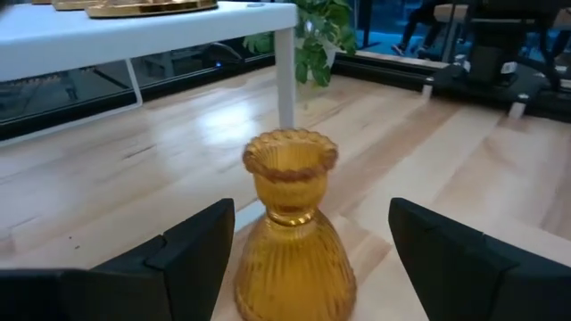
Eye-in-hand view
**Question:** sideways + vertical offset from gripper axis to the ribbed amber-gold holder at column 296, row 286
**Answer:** 0.6 centimetres left; 4.7 centimetres down

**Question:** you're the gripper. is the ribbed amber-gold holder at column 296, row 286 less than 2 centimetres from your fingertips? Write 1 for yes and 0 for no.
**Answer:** 0

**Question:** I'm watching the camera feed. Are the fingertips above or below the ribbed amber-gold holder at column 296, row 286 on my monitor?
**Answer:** above

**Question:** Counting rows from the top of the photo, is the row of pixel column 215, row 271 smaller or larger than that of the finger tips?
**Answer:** larger

